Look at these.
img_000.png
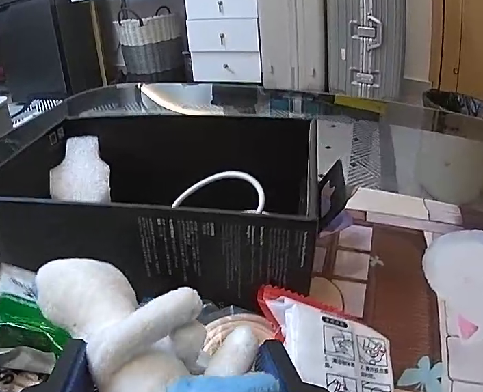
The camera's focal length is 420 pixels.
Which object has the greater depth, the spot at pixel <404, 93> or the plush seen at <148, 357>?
the spot at pixel <404, 93>
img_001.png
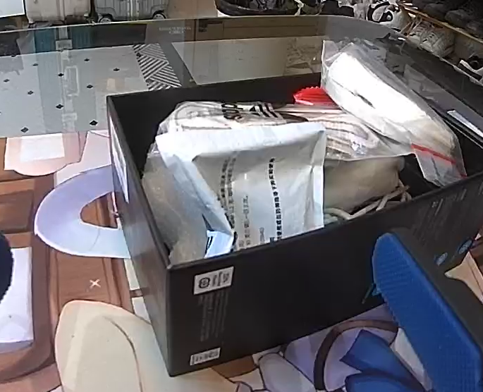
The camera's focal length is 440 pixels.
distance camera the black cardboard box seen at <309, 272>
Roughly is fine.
16 cm
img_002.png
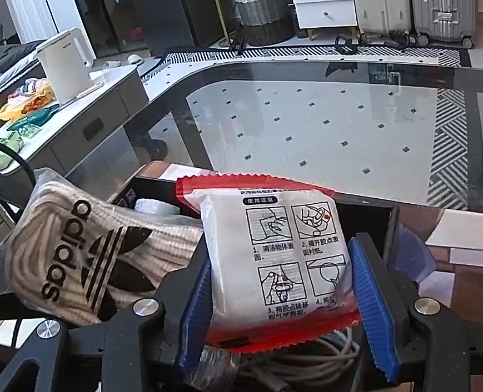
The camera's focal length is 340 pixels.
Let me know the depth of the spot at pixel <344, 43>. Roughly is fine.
167 cm
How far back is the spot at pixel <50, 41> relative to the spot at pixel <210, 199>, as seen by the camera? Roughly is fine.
79 cm
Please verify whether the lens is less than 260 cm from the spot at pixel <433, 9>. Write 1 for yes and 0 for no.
1
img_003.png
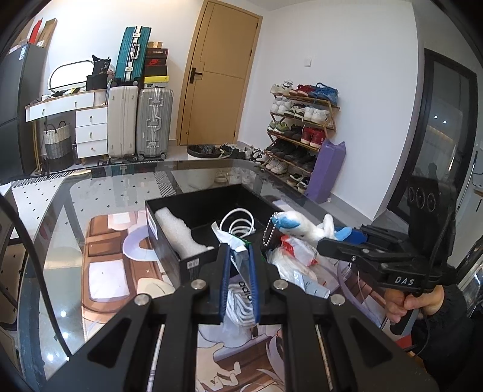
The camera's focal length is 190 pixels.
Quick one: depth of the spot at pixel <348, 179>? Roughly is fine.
146 cm
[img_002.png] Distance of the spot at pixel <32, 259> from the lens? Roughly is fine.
12 cm
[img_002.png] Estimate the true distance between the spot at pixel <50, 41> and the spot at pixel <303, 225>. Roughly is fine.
113 cm
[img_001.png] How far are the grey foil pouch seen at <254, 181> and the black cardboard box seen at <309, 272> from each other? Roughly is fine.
4 cm
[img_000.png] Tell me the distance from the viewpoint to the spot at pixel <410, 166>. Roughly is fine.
39 cm
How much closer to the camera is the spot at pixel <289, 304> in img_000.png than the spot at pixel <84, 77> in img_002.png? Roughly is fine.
88 cm
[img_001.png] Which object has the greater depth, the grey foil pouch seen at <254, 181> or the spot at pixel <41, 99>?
the spot at pixel <41, 99>
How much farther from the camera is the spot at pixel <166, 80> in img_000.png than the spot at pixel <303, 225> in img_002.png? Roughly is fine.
201 cm
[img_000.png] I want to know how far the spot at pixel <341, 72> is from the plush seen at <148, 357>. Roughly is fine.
187 cm
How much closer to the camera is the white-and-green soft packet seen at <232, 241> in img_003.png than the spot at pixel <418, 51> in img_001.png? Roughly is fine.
42 cm
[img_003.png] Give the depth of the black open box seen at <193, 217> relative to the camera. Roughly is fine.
29 cm
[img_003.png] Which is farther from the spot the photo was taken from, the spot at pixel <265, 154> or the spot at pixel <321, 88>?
the spot at pixel <265, 154>
